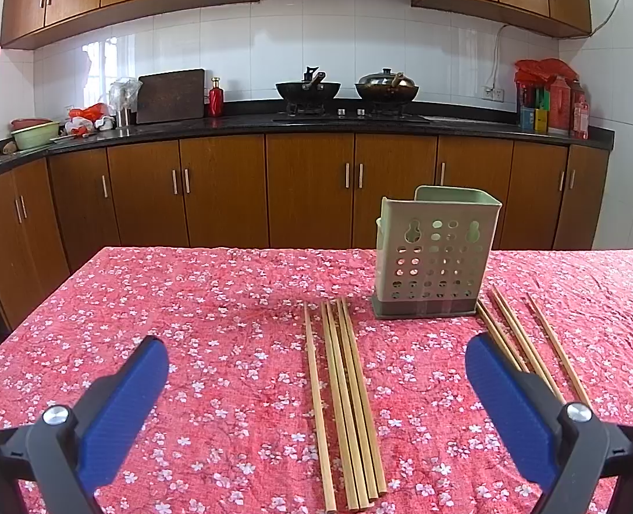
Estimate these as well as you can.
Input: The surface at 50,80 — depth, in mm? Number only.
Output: 1703
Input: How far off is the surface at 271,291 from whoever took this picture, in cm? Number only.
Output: 46.7
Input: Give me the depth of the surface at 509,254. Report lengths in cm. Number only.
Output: 57.4
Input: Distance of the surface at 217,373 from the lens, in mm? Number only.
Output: 325
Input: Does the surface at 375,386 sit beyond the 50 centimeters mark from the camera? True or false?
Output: False.
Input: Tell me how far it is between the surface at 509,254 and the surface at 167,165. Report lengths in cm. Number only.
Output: 140.3
